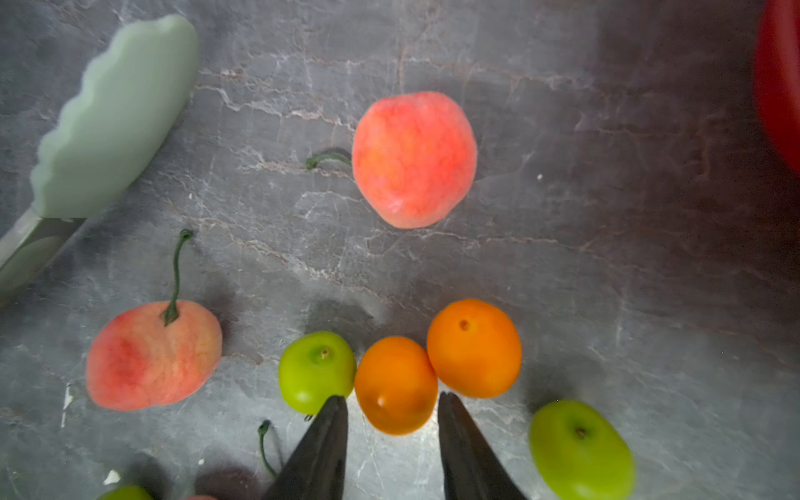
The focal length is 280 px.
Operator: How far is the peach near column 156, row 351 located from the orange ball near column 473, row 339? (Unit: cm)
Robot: 11.4 centimetres
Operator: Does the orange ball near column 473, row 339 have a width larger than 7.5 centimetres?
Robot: No
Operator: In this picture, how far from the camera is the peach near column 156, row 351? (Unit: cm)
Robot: 10.3 centimetres
